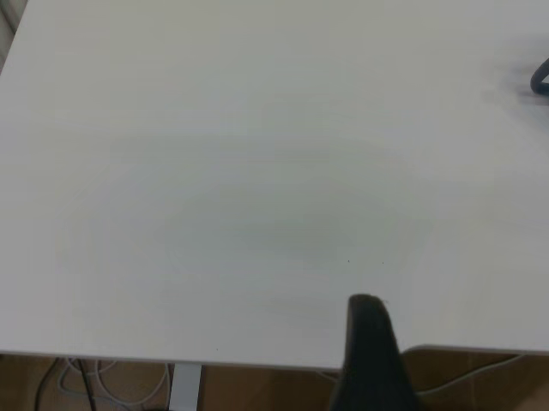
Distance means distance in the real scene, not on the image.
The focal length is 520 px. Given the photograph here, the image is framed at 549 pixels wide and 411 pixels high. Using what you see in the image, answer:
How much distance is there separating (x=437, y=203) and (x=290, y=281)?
0.546ft

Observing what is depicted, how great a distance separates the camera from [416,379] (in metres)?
1.364

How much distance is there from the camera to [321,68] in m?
0.593

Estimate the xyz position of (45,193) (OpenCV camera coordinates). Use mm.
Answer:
(-232, -18, 523)

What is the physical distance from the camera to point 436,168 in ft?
1.766

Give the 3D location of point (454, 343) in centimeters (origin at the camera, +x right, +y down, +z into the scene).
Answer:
(15.2, 11.6, 46.2)

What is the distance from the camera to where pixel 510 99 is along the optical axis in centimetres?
57.6

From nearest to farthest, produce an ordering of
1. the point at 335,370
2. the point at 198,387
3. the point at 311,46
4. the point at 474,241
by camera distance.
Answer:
the point at 335,370 < the point at 474,241 < the point at 311,46 < the point at 198,387

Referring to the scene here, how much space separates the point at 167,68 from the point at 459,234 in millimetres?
359

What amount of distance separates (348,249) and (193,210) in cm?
15.6

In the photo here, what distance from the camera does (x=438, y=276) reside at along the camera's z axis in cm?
48.8

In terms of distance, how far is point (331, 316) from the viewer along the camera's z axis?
0.368 feet

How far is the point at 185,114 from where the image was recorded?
1.854 feet

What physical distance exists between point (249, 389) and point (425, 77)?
0.896 meters

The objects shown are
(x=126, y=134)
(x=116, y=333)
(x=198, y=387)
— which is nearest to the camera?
(x=116, y=333)

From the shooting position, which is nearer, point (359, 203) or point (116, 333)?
point (116, 333)

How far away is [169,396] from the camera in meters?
1.269

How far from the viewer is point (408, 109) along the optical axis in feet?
1.869

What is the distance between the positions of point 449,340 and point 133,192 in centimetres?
32.9

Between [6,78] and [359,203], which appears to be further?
[6,78]

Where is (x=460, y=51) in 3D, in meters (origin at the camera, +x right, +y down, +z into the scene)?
(0.205, -0.183, 0.604)

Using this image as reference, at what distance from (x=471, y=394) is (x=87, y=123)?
1.189 meters

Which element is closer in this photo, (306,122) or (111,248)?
(111,248)
